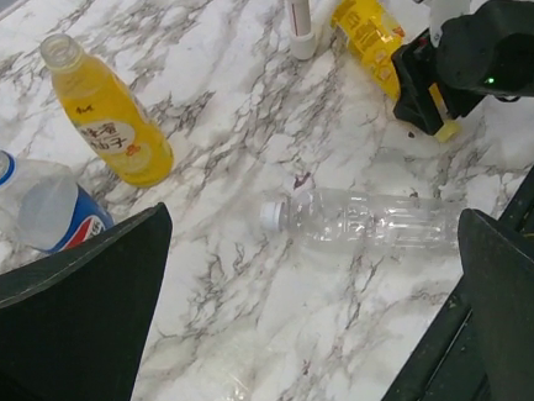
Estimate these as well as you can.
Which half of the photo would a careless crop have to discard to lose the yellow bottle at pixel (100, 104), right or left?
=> left
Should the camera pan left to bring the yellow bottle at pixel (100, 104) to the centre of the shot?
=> yes
